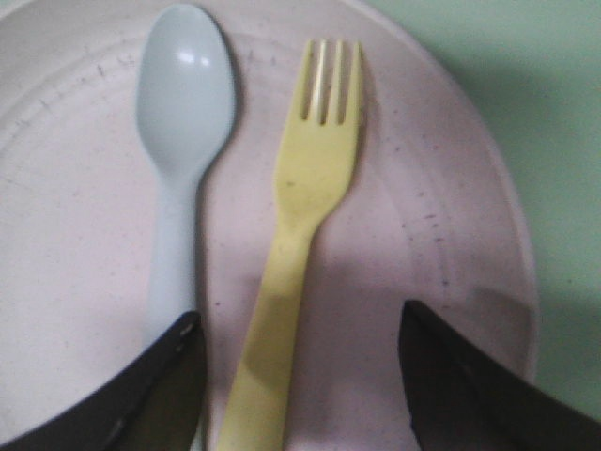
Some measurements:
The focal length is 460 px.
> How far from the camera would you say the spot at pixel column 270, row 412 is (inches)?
Around 5.3 inches.
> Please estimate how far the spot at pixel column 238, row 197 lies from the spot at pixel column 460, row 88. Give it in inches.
Around 3.2 inches.
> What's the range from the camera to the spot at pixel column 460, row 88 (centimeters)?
Around 15.2 centimeters.
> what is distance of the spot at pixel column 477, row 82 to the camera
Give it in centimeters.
Around 15.2 centimeters.
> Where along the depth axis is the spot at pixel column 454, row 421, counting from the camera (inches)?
Around 3.1 inches.
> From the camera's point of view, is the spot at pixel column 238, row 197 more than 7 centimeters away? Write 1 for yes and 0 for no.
1
